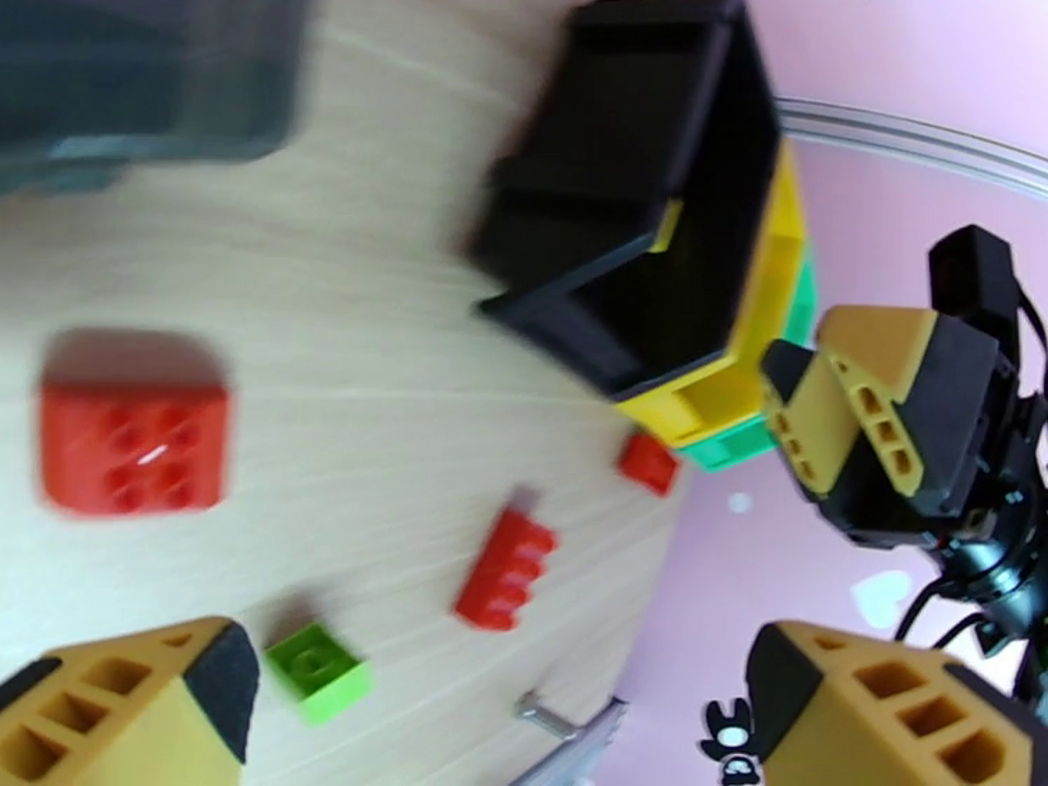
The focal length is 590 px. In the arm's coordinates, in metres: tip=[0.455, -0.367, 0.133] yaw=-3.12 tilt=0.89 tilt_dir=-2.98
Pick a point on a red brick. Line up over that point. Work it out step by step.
Red brick: at (136, 437)
Spot straight below the gripper: (221, 461)
Error right in the image ~ -0.025 m
Error up in the image ~ 0.018 m
Image right, in the arm's axes = (cos(yaw), sin(yaw)) = (cos(-3.12), sin(-3.12)) = (-1.000, -0.022)
Image up, in the arm's axes = (-sin(yaw), cos(yaw)) = (0.022, -1.000)
Move = error right * image right + error up * image up = -0.025 * (-1.000, -0.022) + 0.018 * (0.022, -1.000) = (0.025, -0.017) m
New position = tip + move = (0.455, -0.367) + (0.025, -0.017) = (0.480, -0.384) m
Distance to move = sqrt(0.025**2 + (-0.017)**2) = 0.030 m
Lined up before moving (within 0.02 m)? 0.030 >= 0.02, so no
